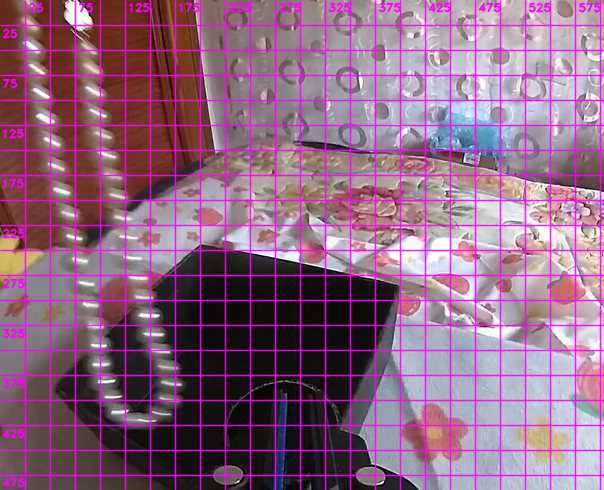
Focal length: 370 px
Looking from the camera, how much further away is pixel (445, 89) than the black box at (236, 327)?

Close to 57.7 in.

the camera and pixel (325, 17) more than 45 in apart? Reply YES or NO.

YES

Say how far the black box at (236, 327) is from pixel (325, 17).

Around 76.6 in, point to point.

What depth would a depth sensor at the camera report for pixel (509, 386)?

I'd estimate 7.3 in.

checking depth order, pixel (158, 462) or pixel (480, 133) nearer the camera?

Pixel (158, 462) is nearer.

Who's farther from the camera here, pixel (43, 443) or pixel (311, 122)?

Pixel (311, 122) is farther.

